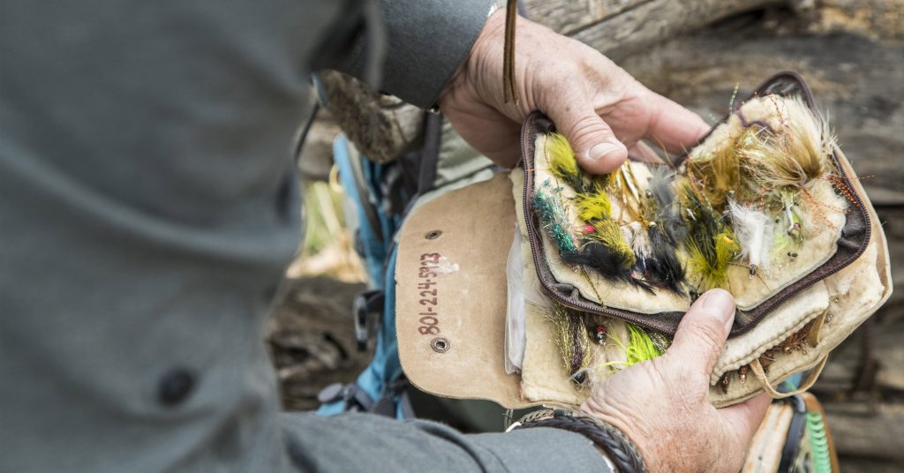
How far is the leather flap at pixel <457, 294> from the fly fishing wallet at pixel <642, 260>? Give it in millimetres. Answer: 127 mm
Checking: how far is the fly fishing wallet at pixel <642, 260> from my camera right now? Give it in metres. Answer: 0.724 m
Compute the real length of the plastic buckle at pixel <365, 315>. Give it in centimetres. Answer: 4.8 cm
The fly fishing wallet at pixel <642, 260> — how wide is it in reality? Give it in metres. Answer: 0.170 m
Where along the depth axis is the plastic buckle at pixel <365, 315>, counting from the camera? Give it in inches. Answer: 33.8 in
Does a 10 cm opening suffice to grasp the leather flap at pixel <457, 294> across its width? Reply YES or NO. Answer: YES
